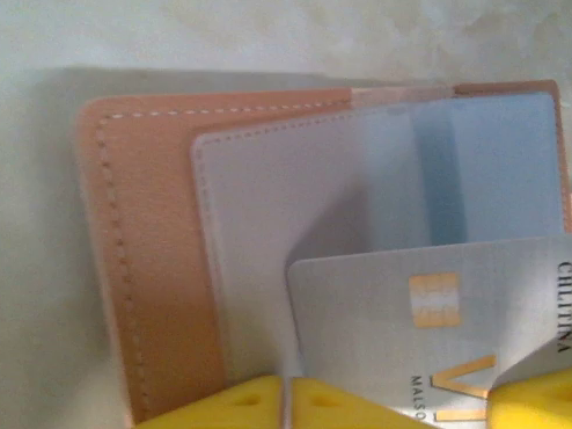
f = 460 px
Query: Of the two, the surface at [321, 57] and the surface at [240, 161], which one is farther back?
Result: The surface at [321, 57], by depth.
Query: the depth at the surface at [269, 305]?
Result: Close to 3.4 in.
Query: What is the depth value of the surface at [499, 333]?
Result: 3.2 in from the camera.
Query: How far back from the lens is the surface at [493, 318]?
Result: Roughly 3.2 in from the viewpoint.
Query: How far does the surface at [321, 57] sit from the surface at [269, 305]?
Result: My estimate is 2.3 in.
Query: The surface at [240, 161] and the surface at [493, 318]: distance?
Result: It comes to 2.1 in.
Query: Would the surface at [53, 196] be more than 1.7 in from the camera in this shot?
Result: yes
